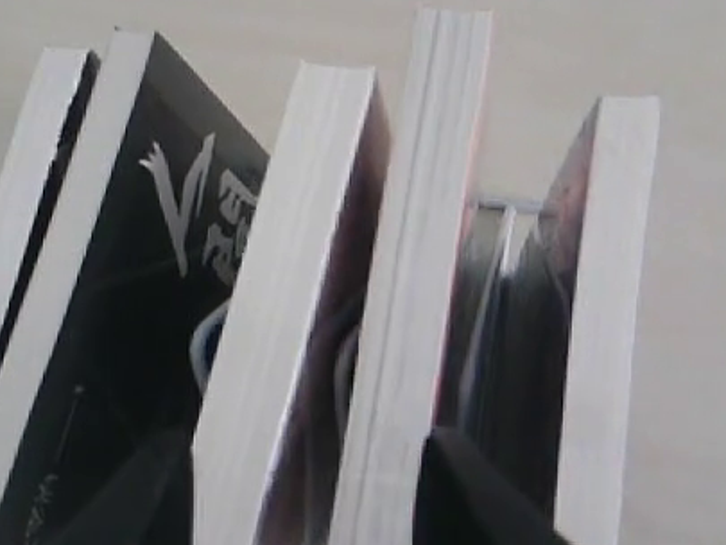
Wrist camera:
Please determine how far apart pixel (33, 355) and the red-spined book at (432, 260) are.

3.5 inches

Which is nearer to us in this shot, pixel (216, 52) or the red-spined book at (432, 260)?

the red-spined book at (432, 260)

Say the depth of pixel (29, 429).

7.4 inches

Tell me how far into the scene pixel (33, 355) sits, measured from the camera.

7.5 inches

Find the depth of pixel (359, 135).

7.4 inches

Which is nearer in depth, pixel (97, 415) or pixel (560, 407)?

pixel (560, 407)

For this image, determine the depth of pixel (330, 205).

7.3 inches

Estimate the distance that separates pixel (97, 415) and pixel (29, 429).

1.0 inches

